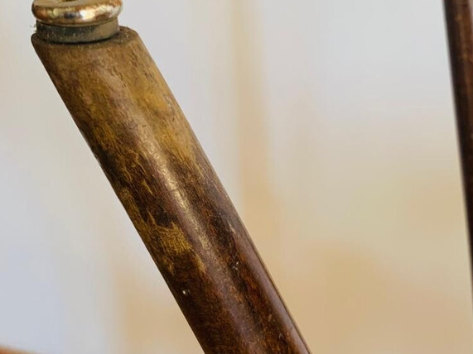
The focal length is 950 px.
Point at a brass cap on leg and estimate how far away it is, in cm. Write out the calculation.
Location: (77, 16)
Endpoints: (36, 19), (120, 11)
Span in the image = √((120 - 36)² + (19 - 11)²) = 84 px
Physical span ≈ 2.2 cm
Distance = focal length · physical span / span in the image = 950 · 2.2 / 84 = 24.9 cm
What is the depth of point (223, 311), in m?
0.272
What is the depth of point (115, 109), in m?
0.252
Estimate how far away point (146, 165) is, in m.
0.257
